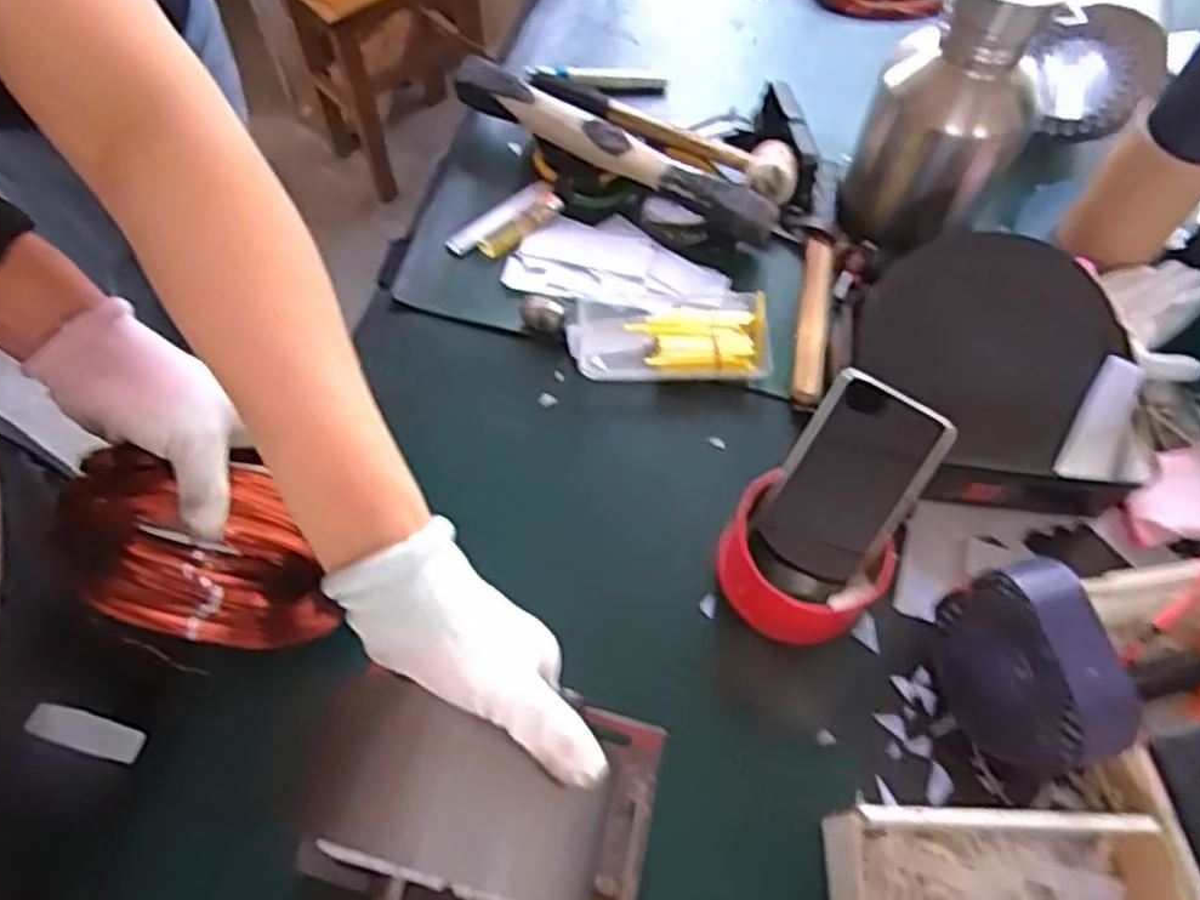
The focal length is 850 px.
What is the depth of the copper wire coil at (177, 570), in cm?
52.3
